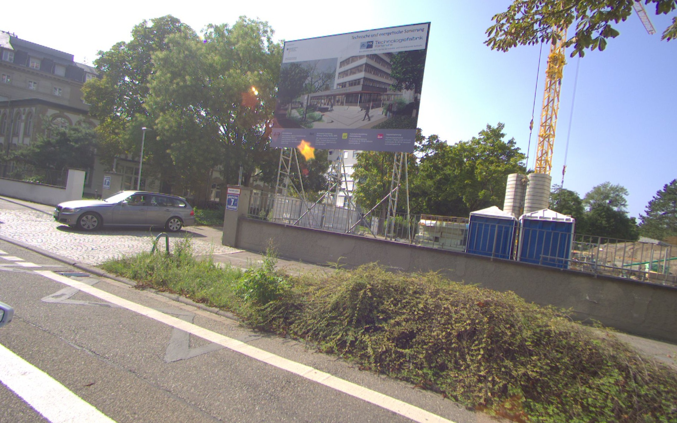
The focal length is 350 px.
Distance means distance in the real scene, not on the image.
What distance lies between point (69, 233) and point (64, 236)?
2.41ft

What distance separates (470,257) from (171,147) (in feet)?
71.5

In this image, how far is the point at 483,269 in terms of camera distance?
8.02 meters

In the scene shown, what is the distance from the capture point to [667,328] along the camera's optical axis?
21.3ft

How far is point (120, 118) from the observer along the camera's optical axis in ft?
98.1

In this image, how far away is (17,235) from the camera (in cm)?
921

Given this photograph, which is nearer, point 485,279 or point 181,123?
point 485,279

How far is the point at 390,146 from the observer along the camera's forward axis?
32.2 feet

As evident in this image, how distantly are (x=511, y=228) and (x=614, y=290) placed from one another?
2.49m

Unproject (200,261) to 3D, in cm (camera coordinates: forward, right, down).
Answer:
(797, -319, 90)

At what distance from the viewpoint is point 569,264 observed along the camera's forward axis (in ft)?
24.2

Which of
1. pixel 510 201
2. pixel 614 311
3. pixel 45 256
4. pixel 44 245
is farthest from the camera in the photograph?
pixel 510 201

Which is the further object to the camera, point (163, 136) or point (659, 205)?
point (659, 205)

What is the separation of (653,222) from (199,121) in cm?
8655

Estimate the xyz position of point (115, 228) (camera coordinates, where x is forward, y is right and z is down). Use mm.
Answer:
(12650, -8164, 259)

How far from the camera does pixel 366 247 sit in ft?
30.8

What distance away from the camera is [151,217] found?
12.8 metres

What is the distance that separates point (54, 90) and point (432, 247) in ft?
219

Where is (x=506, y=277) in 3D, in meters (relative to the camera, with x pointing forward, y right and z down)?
(7.79, 3.73, 1.22)

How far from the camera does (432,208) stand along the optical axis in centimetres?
4507

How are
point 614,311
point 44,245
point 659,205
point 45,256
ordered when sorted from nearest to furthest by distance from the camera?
point 614,311 → point 45,256 → point 44,245 → point 659,205

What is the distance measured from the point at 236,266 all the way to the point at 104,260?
9.09ft

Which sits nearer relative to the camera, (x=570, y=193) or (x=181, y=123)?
(x=181, y=123)
